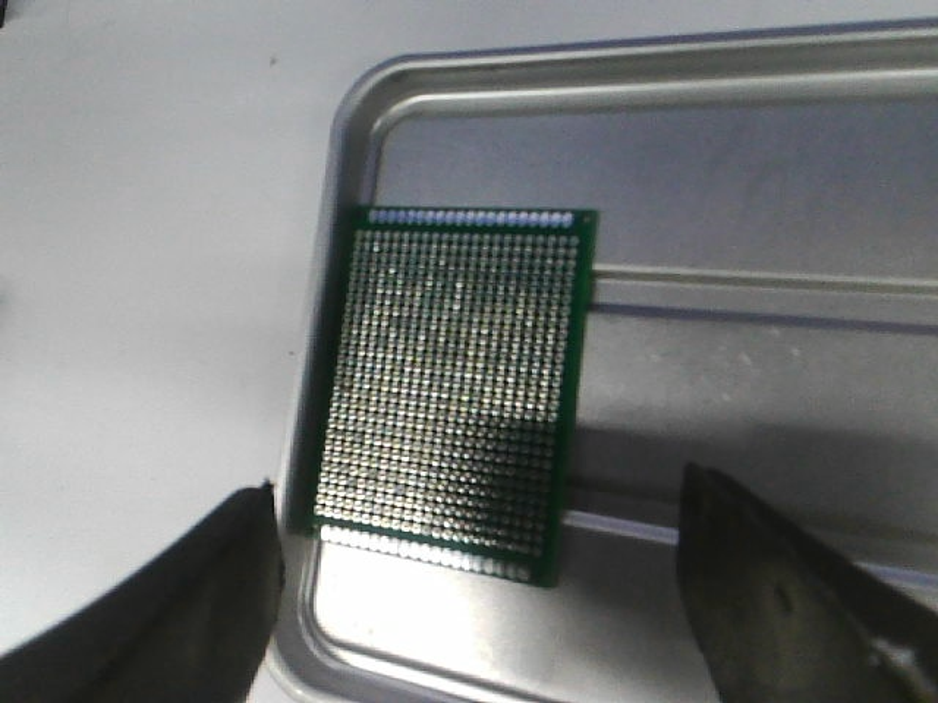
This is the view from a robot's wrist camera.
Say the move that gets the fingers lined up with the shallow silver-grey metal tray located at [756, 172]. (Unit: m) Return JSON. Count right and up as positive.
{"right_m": 0.057, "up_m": 0.050}
